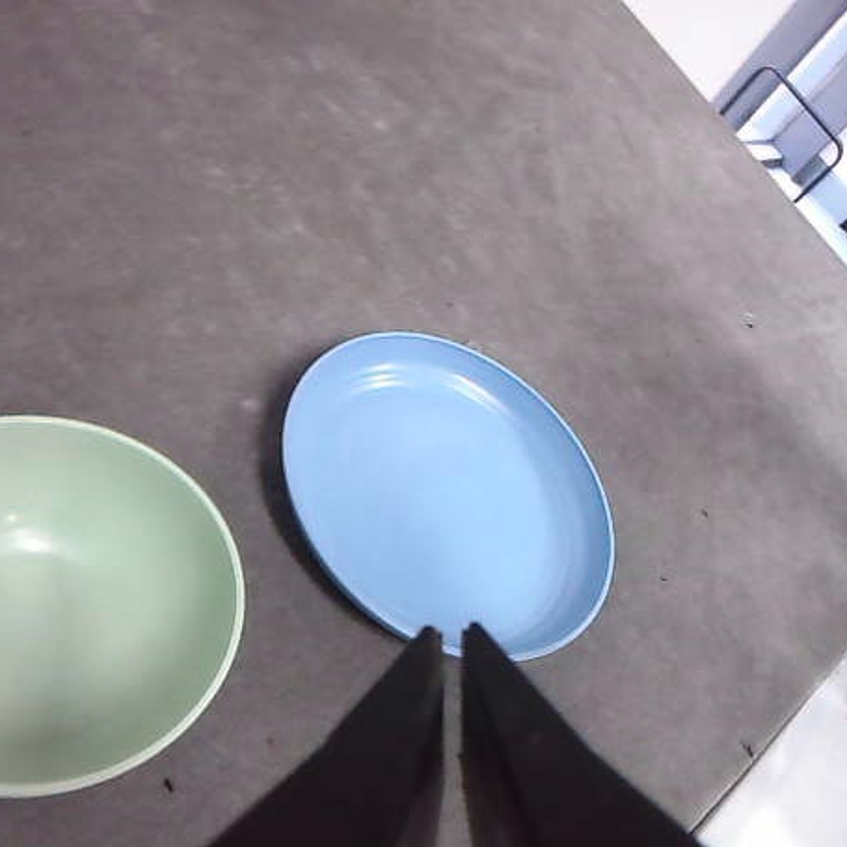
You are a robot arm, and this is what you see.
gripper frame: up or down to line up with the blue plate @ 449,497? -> Down.
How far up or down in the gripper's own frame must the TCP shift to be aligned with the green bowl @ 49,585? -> Down 102 millimeters.
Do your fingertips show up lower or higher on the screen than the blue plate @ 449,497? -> Lower.
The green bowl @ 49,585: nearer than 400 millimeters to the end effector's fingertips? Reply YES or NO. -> YES.
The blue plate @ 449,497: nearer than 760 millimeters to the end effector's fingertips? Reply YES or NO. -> YES.
